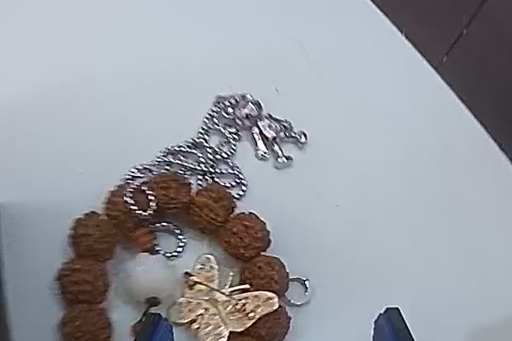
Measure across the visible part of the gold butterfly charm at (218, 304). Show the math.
Actual size ≈ 3.1 cm
Opposite edges: (185, 275), (247, 329)
Size in the image = √((247 - 185)² + (329 - 275)²) = 82 px
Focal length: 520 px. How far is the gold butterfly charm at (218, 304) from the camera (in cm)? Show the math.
Depth = focal length × actual size / size in the image = 520 × 3.1 / 82 = 19.7 cm
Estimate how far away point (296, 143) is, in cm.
24.6
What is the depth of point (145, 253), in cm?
18.9
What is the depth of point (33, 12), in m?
0.242
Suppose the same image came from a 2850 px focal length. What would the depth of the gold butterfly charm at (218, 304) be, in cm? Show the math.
Depth = focal length × actual size / size in the image = 2850 × 3.1 / 82 = 107.7 cm
